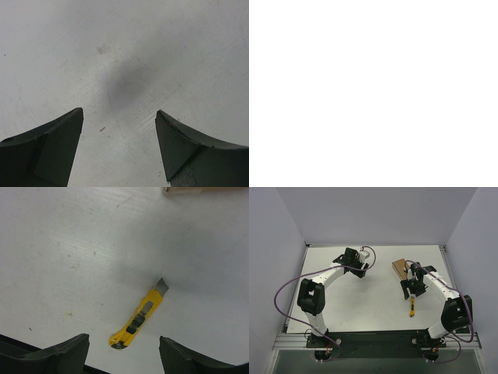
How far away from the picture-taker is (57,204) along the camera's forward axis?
7.04 inches

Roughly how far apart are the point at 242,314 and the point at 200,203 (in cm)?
17.4

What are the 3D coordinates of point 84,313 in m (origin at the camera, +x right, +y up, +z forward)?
(-0.065, -0.056, 0.257)

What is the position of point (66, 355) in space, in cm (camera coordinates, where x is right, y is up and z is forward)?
(-3.3, -4.3, 8.7)

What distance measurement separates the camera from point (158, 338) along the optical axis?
0.878ft

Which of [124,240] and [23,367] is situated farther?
[124,240]

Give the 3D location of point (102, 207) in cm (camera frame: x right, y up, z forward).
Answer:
(-2.5, 8.3, 17.5)

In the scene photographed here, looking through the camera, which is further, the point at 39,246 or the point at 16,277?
the point at 16,277

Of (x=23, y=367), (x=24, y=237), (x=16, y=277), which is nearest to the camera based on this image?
(x=23, y=367)

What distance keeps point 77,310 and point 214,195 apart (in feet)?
0.793

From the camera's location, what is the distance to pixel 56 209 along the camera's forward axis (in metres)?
0.182

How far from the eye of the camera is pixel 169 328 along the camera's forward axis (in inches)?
9.96

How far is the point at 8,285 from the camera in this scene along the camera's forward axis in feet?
0.809

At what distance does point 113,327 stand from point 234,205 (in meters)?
0.236

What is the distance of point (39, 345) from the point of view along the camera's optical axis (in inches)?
12.44

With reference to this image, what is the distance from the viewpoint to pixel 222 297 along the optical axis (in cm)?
21.4

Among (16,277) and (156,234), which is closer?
(156,234)

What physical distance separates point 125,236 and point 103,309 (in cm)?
12.4

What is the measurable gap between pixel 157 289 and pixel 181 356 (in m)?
0.132

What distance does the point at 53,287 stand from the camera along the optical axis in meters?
0.238

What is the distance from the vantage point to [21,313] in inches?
10.84

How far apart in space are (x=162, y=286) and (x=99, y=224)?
0.375 feet

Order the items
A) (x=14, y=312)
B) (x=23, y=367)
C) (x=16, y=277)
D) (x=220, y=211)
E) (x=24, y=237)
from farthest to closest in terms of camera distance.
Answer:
(x=14, y=312)
(x=16, y=277)
(x=24, y=237)
(x=220, y=211)
(x=23, y=367)
